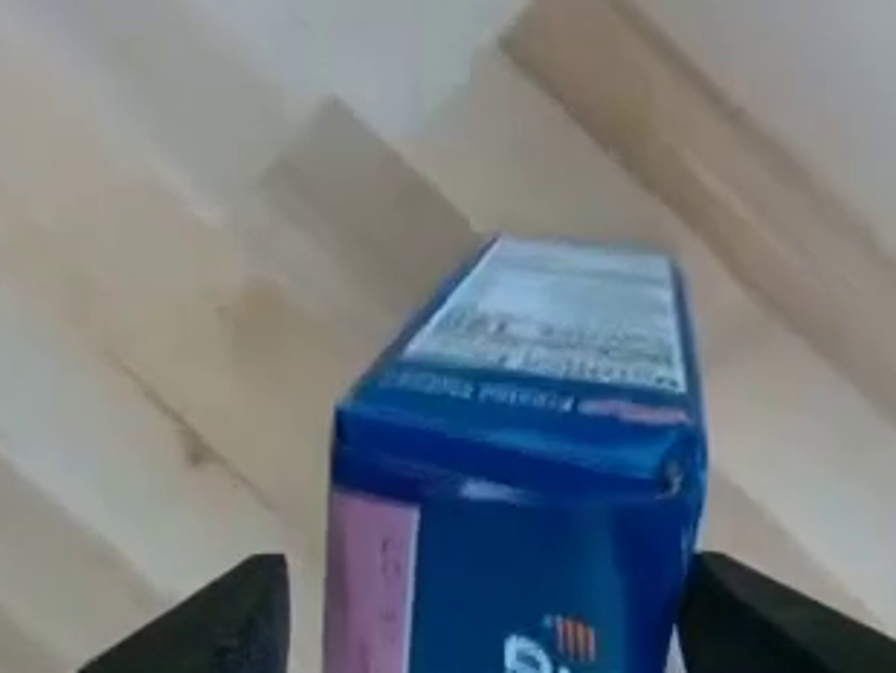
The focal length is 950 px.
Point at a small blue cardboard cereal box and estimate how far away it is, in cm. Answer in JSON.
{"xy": [517, 422], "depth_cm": 9.7}
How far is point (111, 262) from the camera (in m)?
0.228
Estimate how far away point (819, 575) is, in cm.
22.5
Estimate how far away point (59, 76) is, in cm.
21.4
